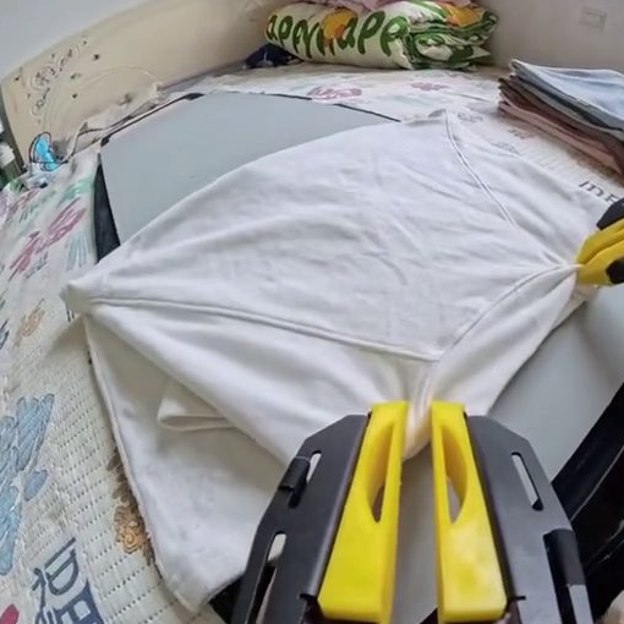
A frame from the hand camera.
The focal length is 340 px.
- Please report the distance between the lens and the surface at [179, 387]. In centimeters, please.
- Estimated at 37.5 centimeters.
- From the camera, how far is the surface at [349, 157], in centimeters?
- It's 63.4 centimeters away.
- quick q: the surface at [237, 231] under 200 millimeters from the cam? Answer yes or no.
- No
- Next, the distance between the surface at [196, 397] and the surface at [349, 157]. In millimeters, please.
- It's about 498 millimeters.
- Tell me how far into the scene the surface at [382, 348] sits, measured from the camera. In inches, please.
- It's roughly 13.6 inches from the lens.
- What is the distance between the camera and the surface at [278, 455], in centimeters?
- Roughly 29.5 centimeters from the viewpoint.
